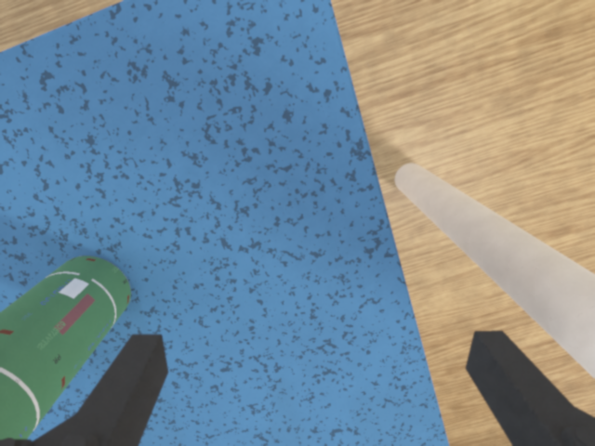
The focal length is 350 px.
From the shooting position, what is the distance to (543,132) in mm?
1006

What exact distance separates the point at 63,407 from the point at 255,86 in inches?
12.27

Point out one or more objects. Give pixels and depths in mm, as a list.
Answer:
- can [54, 337]: 182 mm

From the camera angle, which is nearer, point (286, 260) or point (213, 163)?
point (213, 163)

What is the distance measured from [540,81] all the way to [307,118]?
1.036m

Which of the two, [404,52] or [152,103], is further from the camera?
[404,52]

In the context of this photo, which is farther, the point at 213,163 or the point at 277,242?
the point at 277,242

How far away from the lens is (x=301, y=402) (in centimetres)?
30.4

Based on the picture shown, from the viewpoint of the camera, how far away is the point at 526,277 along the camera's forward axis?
463 millimetres

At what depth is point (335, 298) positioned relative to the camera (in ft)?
0.875

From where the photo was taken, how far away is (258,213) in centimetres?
24.1

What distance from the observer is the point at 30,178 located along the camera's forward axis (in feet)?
0.758

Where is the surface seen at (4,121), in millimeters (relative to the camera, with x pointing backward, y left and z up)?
(-218, 181, 63)

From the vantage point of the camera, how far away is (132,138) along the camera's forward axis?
0.730ft

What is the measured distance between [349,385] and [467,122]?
922mm

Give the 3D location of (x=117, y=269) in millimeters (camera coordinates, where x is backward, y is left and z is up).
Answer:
(-249, 127, -33)

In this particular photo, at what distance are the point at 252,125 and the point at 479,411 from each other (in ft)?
5.269

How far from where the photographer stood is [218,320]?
0.273 metres
